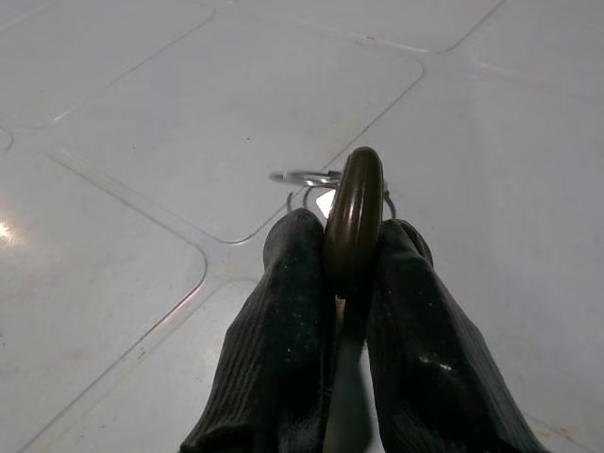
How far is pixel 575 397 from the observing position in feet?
0.263

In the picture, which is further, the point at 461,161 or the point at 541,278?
the point at 461,161

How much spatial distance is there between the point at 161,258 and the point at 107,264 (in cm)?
1.7

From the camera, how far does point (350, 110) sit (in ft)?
0.445

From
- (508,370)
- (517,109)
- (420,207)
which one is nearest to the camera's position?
(508,370)

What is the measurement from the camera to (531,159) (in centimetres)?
11.6

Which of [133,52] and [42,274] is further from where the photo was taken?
[133,52]

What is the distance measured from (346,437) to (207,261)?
0.058 metres

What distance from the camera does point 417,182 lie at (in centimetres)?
11.0

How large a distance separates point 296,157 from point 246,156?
1.7cm

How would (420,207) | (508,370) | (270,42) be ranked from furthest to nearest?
(270,42) → (420,207) → (508,370)

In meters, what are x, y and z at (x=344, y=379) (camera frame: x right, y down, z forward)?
(0.010, 0.036, 0.087)

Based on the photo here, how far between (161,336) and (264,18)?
0.147 metres

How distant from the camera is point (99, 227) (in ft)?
0.393

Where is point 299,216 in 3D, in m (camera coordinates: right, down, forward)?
(-0.001, -0.002, 0.102)

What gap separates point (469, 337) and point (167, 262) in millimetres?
81

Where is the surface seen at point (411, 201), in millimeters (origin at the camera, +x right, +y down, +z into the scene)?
(30, -6, 104)

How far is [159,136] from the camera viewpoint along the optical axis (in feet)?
0.458

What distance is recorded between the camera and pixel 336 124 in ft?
0.434

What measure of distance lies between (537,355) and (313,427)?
0.179 feet

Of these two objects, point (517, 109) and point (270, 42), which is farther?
point (270, 42)

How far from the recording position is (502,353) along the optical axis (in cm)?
8.5

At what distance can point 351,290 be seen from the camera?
0.089 meters
